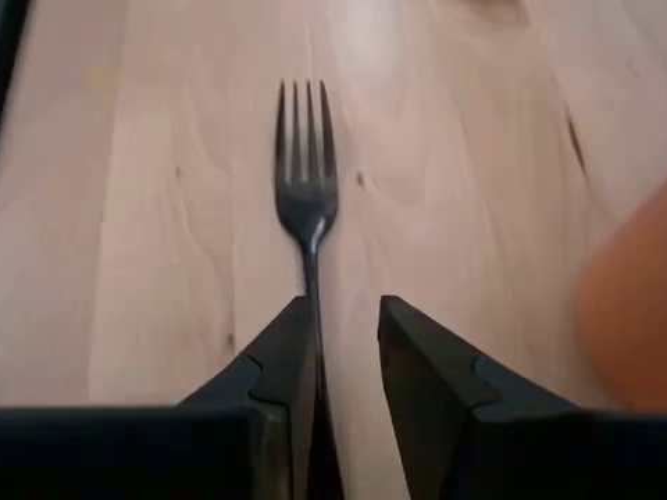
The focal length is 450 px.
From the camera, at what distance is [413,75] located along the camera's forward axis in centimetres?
20.5

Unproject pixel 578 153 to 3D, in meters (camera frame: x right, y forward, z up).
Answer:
(0.099, 0.189, 0.039)

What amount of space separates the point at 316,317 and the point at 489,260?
66 mm

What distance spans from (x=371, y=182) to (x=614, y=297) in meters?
0.09

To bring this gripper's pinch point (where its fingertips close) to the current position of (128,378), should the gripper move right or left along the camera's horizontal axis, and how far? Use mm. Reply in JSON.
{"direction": "left", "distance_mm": 69}

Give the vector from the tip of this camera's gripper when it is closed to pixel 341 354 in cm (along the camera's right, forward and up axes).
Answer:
(0.0, 3.8, -1.5)

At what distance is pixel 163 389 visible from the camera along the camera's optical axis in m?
0.14

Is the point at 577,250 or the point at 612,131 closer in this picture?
the point at 577,250

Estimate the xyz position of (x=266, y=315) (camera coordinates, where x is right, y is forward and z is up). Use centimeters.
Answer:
(-2.3, 15.2, -2.2)

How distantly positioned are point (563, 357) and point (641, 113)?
0.388ft

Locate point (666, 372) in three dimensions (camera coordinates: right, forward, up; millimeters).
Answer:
(83, 118, -31)

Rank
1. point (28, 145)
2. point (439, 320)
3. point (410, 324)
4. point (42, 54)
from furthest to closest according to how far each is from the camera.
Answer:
point (42, 54) > point (28, 145) > point (439, 320) > point (410, 324)

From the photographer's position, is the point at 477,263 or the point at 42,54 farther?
the point at 42,54

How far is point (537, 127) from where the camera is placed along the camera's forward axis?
19.4cm

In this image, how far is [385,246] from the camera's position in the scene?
6.54 inches

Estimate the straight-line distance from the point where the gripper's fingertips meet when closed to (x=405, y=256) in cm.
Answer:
6.2

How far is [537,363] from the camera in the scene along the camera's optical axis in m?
0.15

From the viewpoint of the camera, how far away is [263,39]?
212mm

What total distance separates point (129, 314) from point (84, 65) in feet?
0.42

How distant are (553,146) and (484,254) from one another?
0.06m

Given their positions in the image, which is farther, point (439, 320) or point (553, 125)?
point (553, 125)

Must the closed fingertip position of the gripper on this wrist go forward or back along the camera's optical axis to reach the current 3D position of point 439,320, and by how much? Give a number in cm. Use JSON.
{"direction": "forward", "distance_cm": 4.6}

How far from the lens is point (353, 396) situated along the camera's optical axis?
143 mm

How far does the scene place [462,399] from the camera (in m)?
0.06

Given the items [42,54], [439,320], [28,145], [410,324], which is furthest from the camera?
[42,54]

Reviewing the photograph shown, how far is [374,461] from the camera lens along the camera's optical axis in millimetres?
135

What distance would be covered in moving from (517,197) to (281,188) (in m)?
0.09
